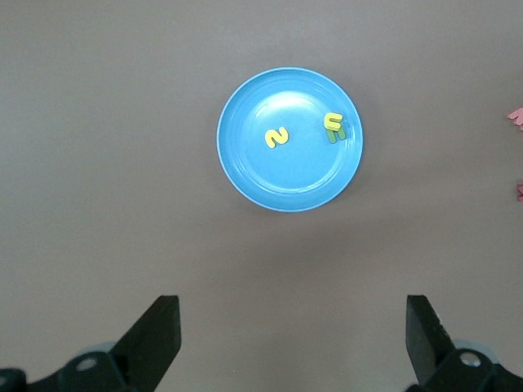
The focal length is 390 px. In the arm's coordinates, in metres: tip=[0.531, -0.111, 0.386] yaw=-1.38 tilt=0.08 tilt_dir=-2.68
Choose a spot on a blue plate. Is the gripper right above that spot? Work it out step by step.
Blue plate: at (297, 176)
Spot straight below the gripper: (305, 157)
Gap right in the picture ≈ -0.013 m
Gap up in the picture ≈ -0.025 m
Picture right, in the arm's axes = (cos(yaw), sin(yaw)) = (cos(-1.38), sin(-1.38)) = (0.190, -0.982)
Picture up, in the arm's axes = (-sin(yaw), cos(yaw)) = (0.982, 0.190)
Move = gap right × picture right + gap up × picture up = -0.013 × (0.190, -0.982) + (-0.025) × (0.982, 0.190) = (-0.027, 0.008) m
Target = tip + move = (0.531, -0.111) + (-0.027, 0.008) = (0.504, -0.103) m
Length of the move = √((-0.027)² + 0.008²) = 0.028 m
Lined up (within 0.02 m)? 0.028 ≥ 0.02, so no
